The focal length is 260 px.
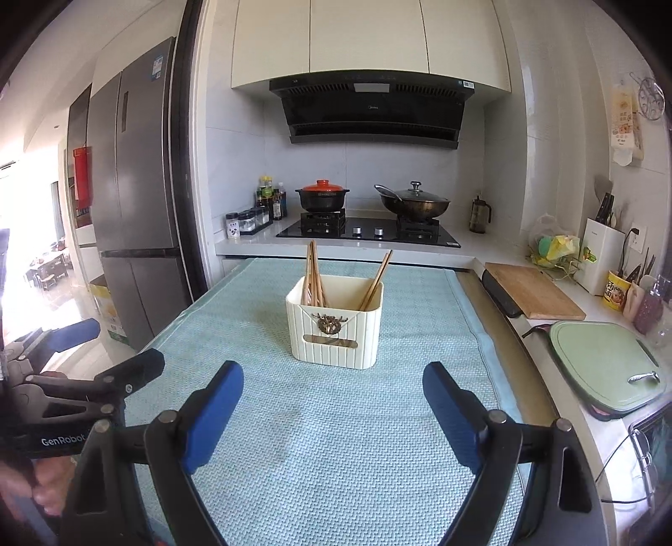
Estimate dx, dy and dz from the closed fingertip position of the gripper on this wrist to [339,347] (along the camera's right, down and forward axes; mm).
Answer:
(13, 63, 313)

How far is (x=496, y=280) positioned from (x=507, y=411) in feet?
1.382

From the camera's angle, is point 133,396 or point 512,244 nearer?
point 133,396

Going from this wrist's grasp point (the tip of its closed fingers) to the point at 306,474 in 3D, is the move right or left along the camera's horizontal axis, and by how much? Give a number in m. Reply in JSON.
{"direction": "left", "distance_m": 0.034}

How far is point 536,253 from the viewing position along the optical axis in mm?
769

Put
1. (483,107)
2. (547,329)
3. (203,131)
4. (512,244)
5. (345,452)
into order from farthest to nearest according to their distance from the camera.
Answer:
(483,107) → (512,244) → (203,131) → (547,329) → (345,452)

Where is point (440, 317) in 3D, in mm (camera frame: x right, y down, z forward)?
(271, 68, 604)

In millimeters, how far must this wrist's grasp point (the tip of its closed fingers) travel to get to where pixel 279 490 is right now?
253

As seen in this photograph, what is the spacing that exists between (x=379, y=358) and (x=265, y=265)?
23.30 inches

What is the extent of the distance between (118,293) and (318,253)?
1.374 metres

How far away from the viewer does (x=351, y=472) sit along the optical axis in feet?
0.906

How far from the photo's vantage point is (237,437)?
319 mm

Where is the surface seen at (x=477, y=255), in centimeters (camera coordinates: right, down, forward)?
(54.1, -13.2, 85.0)

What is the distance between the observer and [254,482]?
253 millimetres

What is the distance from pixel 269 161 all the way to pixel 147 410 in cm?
141.8

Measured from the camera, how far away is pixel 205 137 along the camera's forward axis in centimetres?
80.5

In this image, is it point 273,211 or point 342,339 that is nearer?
point 342,339

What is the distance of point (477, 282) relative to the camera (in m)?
0.788

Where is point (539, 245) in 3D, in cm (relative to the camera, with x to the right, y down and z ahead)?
(78.2, -17.0, 73.0)

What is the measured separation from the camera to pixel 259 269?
887mm

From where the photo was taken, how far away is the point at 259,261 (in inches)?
37.36

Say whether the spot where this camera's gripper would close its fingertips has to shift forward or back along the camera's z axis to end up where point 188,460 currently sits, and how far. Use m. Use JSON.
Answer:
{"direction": "back", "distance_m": 0.069}

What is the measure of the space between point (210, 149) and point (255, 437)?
40.54 inches

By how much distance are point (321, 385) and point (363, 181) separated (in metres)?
1.210

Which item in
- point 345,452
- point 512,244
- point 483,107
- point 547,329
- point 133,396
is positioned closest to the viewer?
point 345,452

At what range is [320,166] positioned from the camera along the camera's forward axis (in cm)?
133.5

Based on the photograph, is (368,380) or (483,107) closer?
(368,380)
